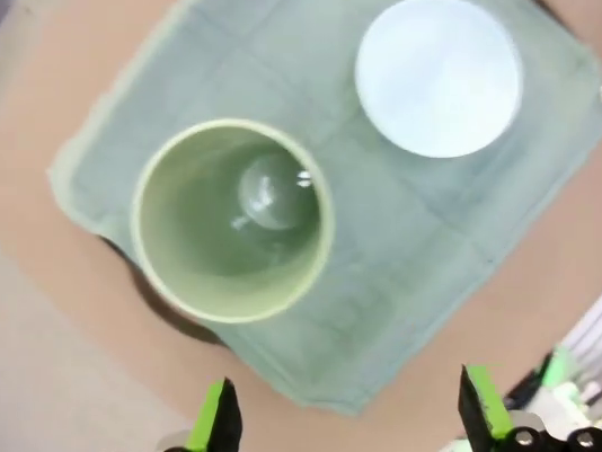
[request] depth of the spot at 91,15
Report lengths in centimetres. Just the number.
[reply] 31.2
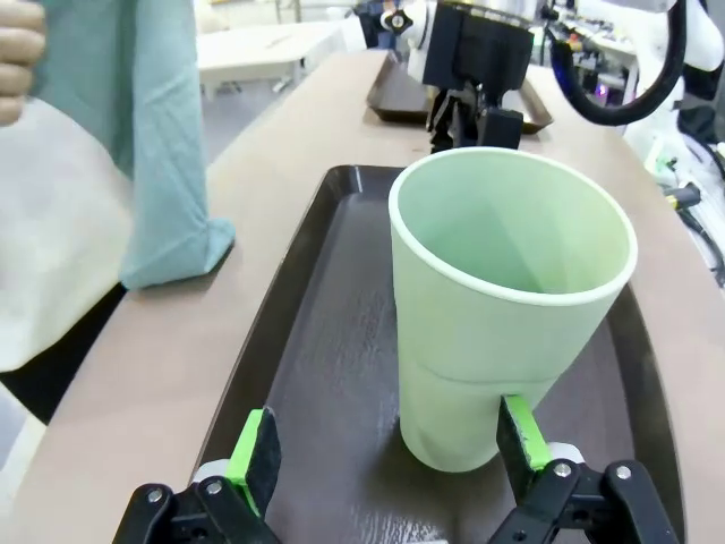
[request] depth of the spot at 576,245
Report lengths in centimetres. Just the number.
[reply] 14.2
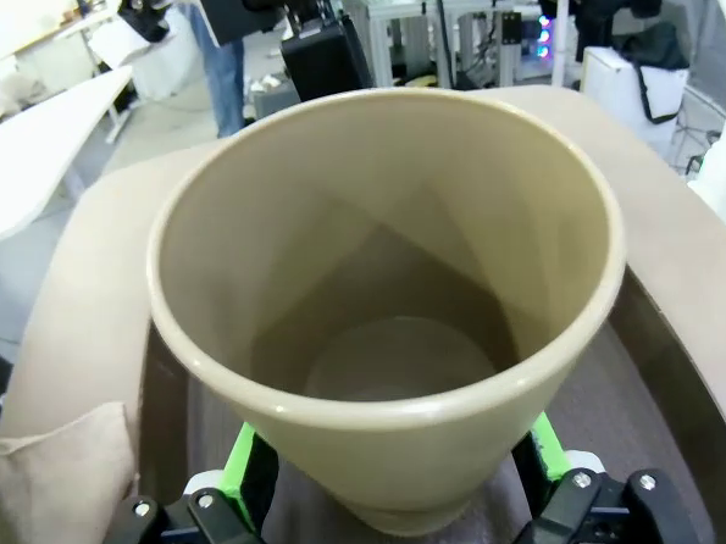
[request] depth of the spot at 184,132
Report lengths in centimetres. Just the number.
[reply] 252.6
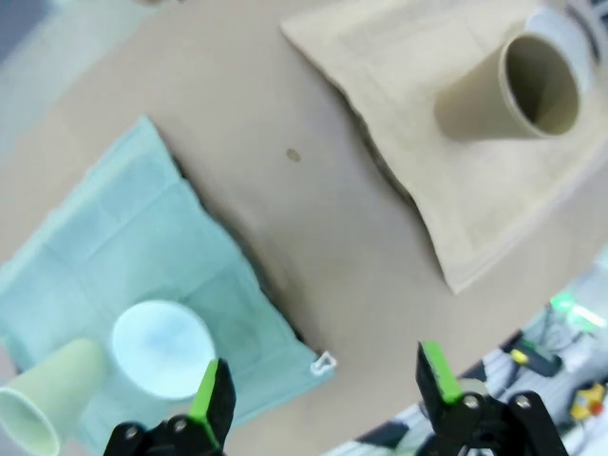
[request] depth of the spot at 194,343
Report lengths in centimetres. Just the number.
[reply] 32.4
